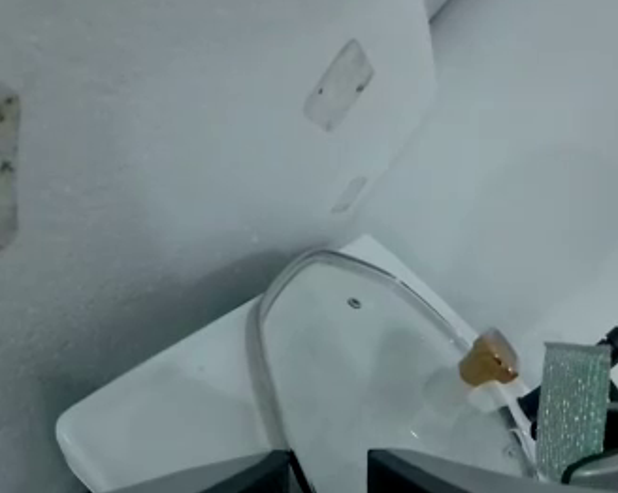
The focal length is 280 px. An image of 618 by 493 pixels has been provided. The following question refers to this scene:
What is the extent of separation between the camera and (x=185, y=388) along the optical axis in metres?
0.12

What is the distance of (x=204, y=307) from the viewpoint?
9.53 inches

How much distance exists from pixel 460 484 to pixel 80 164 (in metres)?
0.16

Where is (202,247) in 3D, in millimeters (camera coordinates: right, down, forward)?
(-72, -1, 190)

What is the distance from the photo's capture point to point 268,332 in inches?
6.08

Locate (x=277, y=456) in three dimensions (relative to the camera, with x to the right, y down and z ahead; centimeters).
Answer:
(-1.1, 6.8, 7.6)

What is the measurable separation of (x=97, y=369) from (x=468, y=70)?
0.53 metres

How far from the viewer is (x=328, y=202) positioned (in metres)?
0.32

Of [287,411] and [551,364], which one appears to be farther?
[551,364]

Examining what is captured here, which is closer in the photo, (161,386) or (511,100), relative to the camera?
(161,386)

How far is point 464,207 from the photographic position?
0.39m

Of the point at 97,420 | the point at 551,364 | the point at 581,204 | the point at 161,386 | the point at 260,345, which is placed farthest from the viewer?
the point at 581,204

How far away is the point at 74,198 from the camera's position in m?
0.09

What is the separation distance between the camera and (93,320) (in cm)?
13.6

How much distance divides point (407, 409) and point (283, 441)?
9.9 cm

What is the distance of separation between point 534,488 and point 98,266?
183 millimetres

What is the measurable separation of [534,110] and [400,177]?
21.6 cm

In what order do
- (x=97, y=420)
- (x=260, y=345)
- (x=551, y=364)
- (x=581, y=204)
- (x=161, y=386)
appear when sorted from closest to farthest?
(x=97, y=420), (x=161, y=386), (x=260, y=345), (x=551, y=364), (x=581, y=204)

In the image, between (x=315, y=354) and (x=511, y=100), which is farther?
(x=511, y=100)

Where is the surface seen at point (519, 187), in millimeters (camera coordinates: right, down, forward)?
(289, -97, 349)

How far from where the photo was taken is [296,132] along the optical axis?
0.19 metres

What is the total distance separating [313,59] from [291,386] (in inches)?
7.12

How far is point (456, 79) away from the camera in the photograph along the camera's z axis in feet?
1.18
